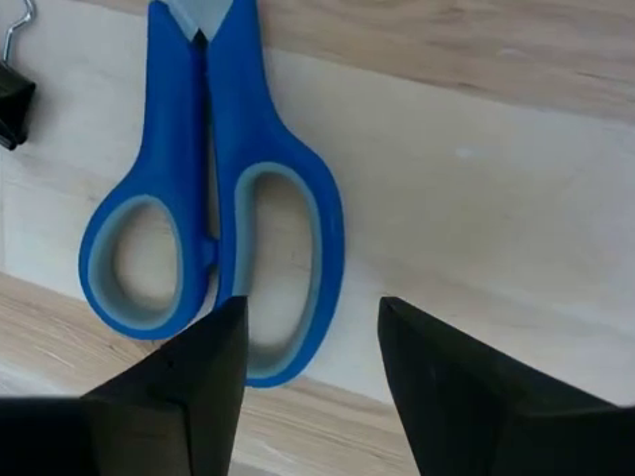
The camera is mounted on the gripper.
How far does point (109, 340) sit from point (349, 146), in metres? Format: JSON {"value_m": 0.098}
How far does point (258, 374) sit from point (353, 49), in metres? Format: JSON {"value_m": 0.089}
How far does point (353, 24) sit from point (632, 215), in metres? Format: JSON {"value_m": 0.074}
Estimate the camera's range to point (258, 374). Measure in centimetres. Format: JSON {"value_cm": 12.4}
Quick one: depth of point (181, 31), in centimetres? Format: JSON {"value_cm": 9.6}
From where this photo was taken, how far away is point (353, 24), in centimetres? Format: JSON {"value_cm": 9.6}
